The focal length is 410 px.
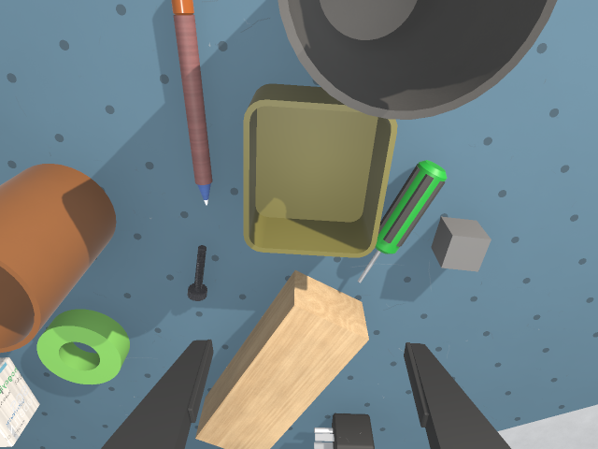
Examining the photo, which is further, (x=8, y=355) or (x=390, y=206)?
(x=8, y=355)

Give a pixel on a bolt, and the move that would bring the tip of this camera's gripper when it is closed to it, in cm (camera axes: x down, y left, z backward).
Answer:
(198, 286), offset (0.2, 7.8, -15.6)

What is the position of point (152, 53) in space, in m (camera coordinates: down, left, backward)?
(-0.097, 0.084, -0.234)

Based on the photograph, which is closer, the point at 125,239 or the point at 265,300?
the point at 125,239

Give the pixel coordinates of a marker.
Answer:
(192, 93)

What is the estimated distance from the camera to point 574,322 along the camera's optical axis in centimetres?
33.0

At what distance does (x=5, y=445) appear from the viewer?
0.346 metres

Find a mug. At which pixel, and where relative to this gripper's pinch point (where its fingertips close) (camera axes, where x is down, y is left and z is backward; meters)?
(46,244), offset (-0.034, 0.136, -0.068)

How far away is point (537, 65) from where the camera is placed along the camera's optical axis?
235mm

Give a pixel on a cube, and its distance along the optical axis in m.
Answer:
(460, 244), 0.265 m

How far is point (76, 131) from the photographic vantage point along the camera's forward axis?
0.842ft

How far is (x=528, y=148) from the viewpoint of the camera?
260 mm

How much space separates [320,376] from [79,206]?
0.662 feet

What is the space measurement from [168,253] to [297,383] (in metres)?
0.137

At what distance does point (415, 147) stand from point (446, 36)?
9.1 centimetres

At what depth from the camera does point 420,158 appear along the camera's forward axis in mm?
263

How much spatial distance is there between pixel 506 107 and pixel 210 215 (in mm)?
201

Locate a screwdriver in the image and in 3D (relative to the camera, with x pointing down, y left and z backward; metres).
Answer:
(407, 209), at (-0.010, -0.069, -0.258)

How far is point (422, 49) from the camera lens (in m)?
0.184

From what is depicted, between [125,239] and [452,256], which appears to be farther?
[125,239]

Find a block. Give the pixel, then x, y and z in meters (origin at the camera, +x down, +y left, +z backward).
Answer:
(283,365), at (0.103, 0.011, -0.299)

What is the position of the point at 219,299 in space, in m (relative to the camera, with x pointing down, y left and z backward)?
(0.059, 0.063, -0.321)

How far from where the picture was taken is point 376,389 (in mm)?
371
